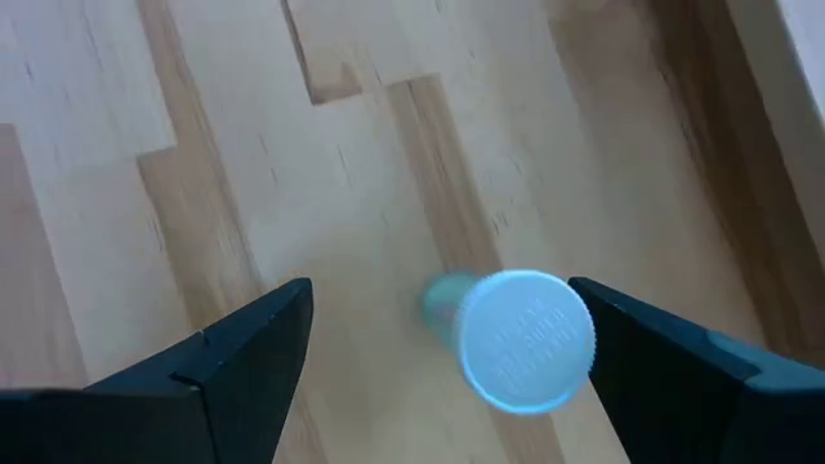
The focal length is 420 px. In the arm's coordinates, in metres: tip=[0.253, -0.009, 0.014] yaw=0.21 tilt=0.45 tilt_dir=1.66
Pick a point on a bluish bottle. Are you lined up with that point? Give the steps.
Bluish bottle: at (527, 340)
Where the gripper would land: (452, 305)
Error right in the picture: about 0.010 m
Error up in the picture: about -0.004 m
Picture right, in the arm's axes = (cos(yaw), sin(yaw)) = (cos(0.21), sin(0.21)) = (0.978, 0.208)
Picture up, in the arm's axes = (-sin(yaw), cos(yaw)) = (-0.208, 0.978)
Move = error right * picture right + error up * picture up = 0.010 * (0.978, 0.208) + (-0.004) * (-0.208, 0.978) = (0.011, -0.002) m
New position = tip + move = (0.253, -0.009) + (0.011, -0.002) = (0.264, -0.011) m
Distance to move = sqrt(0.011^2 + (-0.002)^2) = 0.011 m
Lined up (within 0.02 m)? 0.011 < 0.02, so yes
